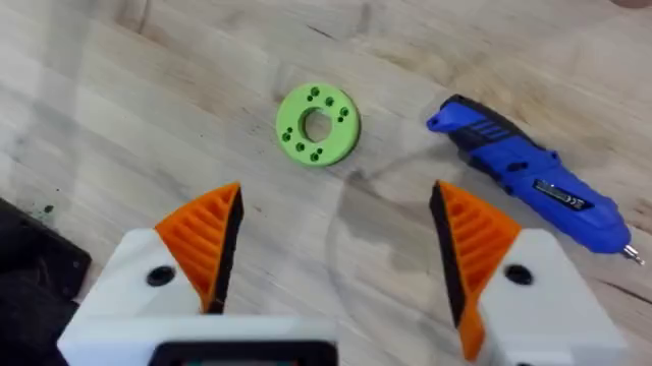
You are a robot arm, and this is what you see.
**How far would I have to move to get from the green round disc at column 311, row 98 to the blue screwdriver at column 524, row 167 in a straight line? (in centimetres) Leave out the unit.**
21.7

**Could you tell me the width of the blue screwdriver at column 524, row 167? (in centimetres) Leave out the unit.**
4.9

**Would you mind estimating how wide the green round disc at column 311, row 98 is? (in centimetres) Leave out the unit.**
8.9

